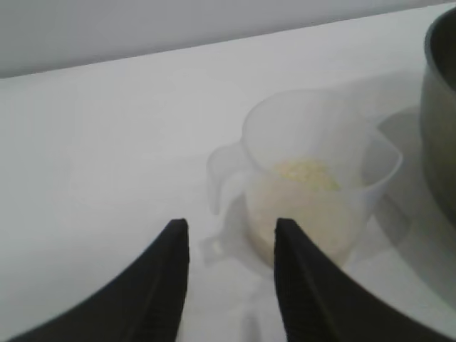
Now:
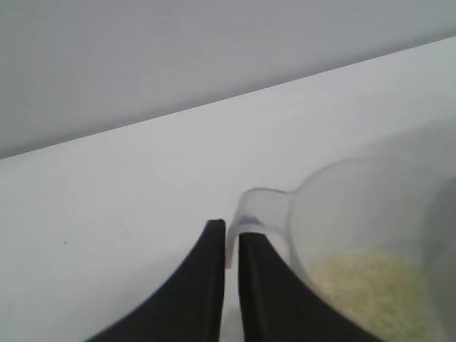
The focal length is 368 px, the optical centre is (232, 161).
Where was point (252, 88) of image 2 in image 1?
[256, 34]
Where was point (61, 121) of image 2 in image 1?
[95, 45]
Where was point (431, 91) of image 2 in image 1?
[404, 48]
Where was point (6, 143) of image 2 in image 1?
[50, 59]
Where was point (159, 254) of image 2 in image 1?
[176, 144]
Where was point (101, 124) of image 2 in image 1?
[127, 51]
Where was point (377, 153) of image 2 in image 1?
[349, 91]
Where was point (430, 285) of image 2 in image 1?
[364, 175]
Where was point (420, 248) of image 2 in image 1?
[364, 154]
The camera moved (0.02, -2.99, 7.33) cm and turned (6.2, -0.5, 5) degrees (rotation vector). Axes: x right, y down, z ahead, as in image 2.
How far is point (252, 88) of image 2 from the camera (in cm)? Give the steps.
Same point in image 1: (256, 34)
Lens distortion: small
Corrected for the turn = (256, 34) rotated by (-6.2, 0.5, -5) degrees = (249, 75)
Disparity in y = 75 - 88 = -13 px
Pixels from centre = 75 - 161 = -86 px
Depth = (focal length * move down - pixels from centre * move ahead) / disparity = (368 * (-2.99) - (-86) * 7.33) / (-13) = (-1100.32 - (-630.38)) / (-13) = -469.94 / (-13) = 36.1 cm
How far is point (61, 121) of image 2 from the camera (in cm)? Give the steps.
Same point in image 1: (95, 45)
Lens distortion: small
Corrected for the turn = (95, 45) rotated by (-6.2, 0.5, -5) degrees = (95, 99)
Disparity in x = 95 - 61 = 34 px
Pixels from centre = 95 - 232 = -137 px
Depth = (focal length * move right - pixels from centre * move ahead) / disparity = (368 * 0.02 - (-137) * 7.33) / 34 = (7.36 - (-1004.21)) / 34 = 1011.57 / 34 = 29.8 cm
